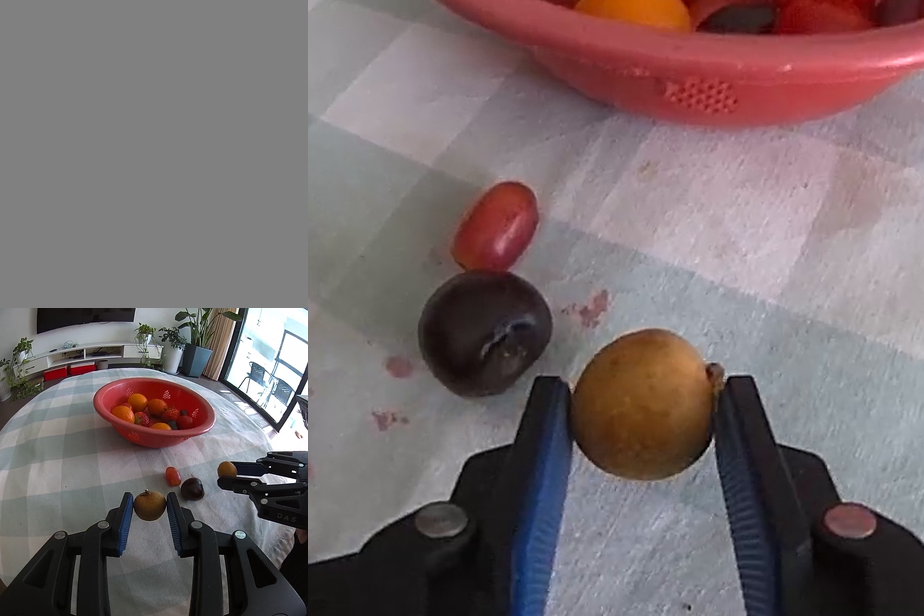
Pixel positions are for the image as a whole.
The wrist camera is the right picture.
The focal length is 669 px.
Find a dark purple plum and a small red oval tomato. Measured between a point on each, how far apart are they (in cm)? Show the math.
Dark purple plum: pixel (483, 333), depth ≈ 13.8 cm
Small red oval tomato: pixel (495, 224), depth ≈ 16.3 cm
Difference across the image ≈ 2.3 cm
Depth difference = 16.3 − 13.8 = 2.5 cm
Total distance = √(difference across the image² + depth difference²) = √(2.3² + 2.5²) = 3.4 cm
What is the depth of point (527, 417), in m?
0.104
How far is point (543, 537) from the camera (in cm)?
8.6
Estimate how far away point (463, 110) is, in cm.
20.4
